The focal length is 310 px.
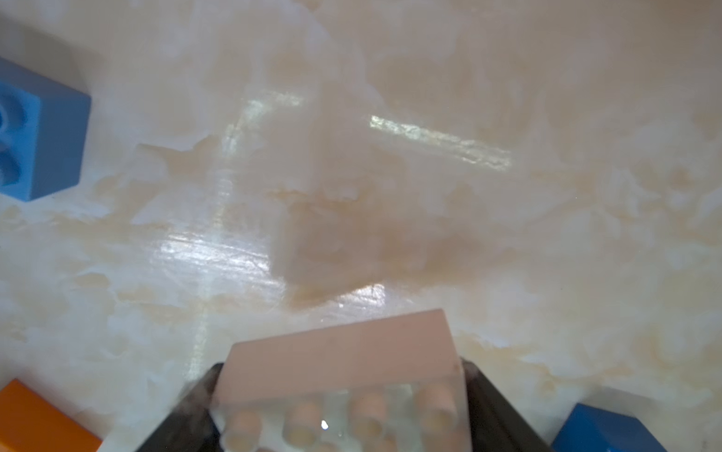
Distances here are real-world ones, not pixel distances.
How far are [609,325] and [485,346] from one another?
0.05 m

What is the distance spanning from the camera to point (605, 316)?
141 mm

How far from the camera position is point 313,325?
0.13 m

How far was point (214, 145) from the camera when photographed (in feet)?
0.35

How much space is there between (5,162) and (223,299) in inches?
3.11

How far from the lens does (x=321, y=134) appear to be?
0.352ft

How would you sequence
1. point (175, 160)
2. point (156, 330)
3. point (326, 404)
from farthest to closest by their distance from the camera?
point (156, 330) → point (175, 160) → point (326, 404)

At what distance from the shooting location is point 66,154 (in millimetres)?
95

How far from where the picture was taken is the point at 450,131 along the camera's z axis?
11.1 cm

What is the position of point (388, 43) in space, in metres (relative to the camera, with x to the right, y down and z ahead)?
(0.009, -0.055, 0.100)

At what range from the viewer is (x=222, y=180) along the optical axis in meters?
0.11

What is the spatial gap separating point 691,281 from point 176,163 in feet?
0.67

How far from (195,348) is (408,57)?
0.14 metres

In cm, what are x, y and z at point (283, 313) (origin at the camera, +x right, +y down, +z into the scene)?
(-3.3, 3.4, 13.0)

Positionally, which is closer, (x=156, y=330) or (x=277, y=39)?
(x=277, y=39)

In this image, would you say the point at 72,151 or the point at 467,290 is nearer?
the point at 72,151

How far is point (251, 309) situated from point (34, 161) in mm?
84

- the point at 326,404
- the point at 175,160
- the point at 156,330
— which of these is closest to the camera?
the point at 326,404

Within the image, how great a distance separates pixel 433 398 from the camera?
0.251 ft

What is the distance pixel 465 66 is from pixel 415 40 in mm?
18

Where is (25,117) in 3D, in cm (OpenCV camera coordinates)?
(-9.8, -2.9, 8.1)

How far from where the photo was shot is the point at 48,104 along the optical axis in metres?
0.08
